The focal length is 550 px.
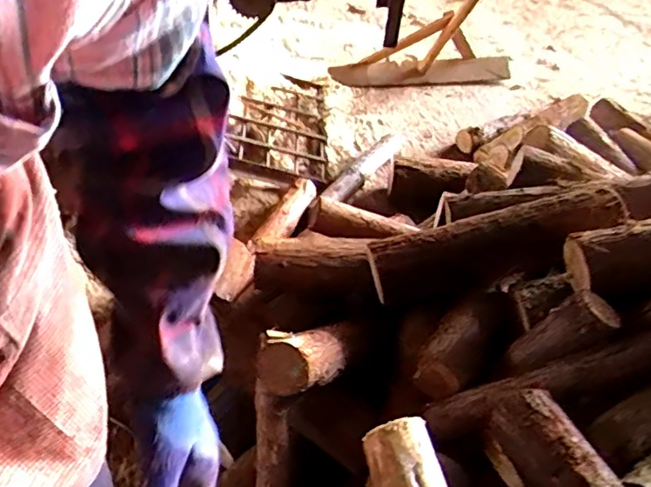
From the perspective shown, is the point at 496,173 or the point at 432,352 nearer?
the point at 432,352

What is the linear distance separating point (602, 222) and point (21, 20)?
1027 millimetres

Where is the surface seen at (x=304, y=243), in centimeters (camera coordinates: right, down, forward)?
(-4.6, -0.1, 118.8)

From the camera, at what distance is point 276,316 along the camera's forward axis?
1174mm

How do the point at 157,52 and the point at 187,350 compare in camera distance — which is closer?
the point at 157,52

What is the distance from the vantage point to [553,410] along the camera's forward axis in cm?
77.5

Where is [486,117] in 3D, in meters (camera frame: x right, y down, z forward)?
(0.685, -0.534, 2.325)

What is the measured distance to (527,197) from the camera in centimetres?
117.2

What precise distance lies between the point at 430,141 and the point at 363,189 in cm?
37.3

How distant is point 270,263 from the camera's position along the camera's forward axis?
3.882 ft

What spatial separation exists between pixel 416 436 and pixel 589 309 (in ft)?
1.22

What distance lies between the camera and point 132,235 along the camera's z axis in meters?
0.37

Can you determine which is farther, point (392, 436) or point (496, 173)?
point (496, 173)

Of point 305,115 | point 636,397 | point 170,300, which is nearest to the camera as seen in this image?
point 170,300

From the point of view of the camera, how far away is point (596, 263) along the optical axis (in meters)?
1.01

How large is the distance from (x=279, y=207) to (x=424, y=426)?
109.7 cm

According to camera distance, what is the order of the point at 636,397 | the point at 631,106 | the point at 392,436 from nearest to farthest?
1. the point at 392,436
2. the point at 636,397
3. the point at 631,106

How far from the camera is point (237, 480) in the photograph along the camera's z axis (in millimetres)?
1097

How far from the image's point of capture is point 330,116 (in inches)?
84.99

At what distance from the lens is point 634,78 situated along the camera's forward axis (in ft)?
7.82

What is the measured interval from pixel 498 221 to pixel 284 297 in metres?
0.47

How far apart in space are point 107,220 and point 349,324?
0.78 metres

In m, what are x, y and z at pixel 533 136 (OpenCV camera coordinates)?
(0.647, -0.331, 1.700)
